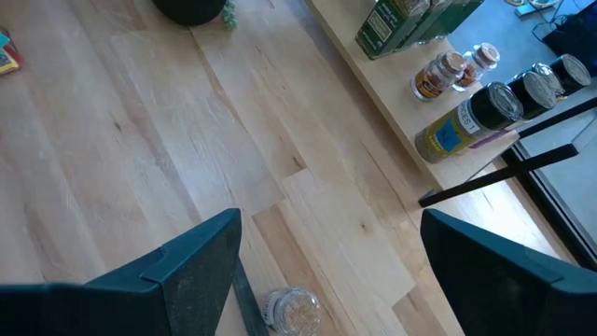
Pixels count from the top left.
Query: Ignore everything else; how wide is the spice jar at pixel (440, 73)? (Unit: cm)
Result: 3.9 cm
